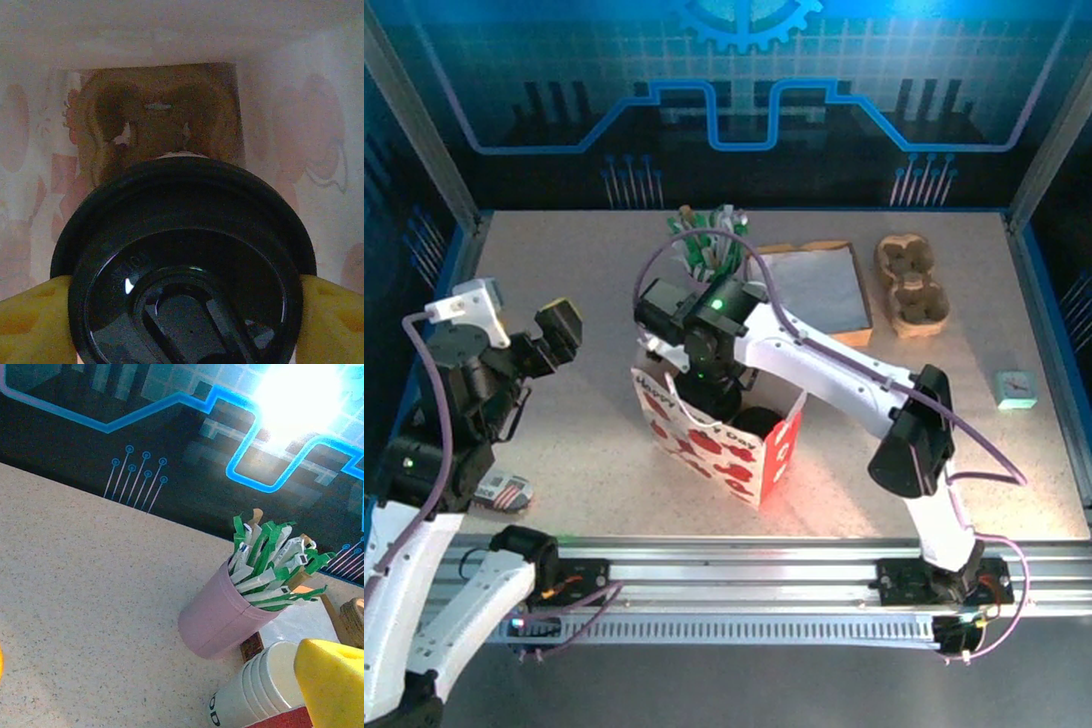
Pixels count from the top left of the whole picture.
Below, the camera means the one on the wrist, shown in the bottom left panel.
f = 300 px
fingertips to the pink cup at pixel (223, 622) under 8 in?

no

